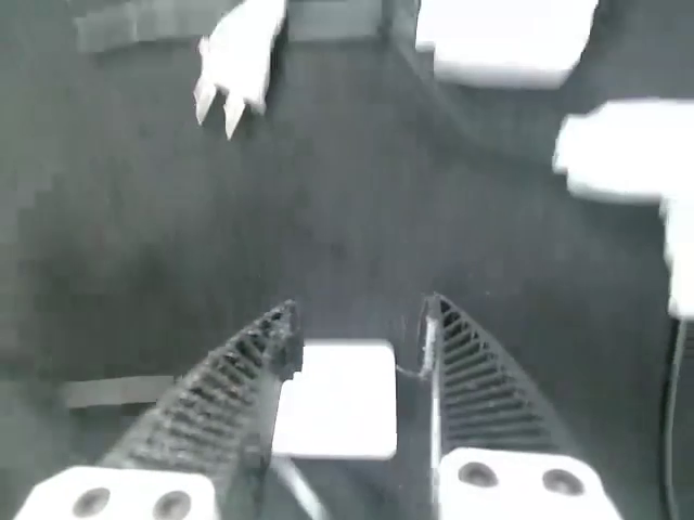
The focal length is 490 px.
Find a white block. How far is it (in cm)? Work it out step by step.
Position in the image: (337, 412)
Edge pixels: (334, 339), (334, 458)
Span in the image = 458 - 339 = 119 px
Actual span ≈ 4.1 cm
Depth = focal length * actual span / span in the image = 490 * 4.1 / 119 = 16.9 cm
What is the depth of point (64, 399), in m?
0.193
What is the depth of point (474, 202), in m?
0.185
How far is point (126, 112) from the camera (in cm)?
19.9
